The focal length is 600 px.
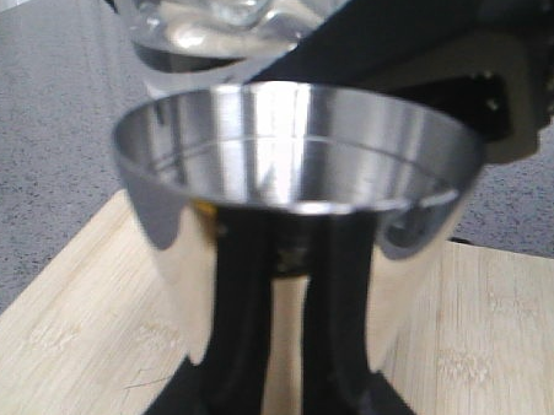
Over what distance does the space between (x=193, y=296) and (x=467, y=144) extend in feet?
0.155

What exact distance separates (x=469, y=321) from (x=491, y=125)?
0.161m

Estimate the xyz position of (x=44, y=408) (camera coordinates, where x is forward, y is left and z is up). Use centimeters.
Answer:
(21.6, 8.2, -7.1)

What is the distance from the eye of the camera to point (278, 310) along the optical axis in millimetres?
65

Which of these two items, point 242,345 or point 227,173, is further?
point 227,173

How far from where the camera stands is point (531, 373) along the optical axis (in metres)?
0.236

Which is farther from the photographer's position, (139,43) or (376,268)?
(139,43)

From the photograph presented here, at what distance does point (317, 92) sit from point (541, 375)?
184 millimetres

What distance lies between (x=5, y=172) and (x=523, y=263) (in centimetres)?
31.0

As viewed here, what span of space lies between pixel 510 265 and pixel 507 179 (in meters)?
0.123

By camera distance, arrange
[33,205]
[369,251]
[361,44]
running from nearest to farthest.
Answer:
[369,251]
[361,44]
[33,205]

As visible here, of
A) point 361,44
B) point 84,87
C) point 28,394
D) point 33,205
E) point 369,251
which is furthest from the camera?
point 84,87

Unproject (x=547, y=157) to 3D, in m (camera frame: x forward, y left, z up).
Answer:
(0.427, -0.190, 0.035)

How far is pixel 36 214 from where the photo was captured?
34.8 cm

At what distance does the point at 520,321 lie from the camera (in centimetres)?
26.0

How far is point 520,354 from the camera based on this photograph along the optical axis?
24.4 centimetres

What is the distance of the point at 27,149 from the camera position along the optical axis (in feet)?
1.354

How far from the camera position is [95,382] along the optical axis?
8.89 inches

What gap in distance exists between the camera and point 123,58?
56.7 cm

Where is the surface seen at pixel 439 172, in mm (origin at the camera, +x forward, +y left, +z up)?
(93, -25, 5)

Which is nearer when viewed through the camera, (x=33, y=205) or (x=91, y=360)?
(x=91, y=360)

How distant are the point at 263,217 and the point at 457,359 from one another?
206mm

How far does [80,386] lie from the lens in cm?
22.4
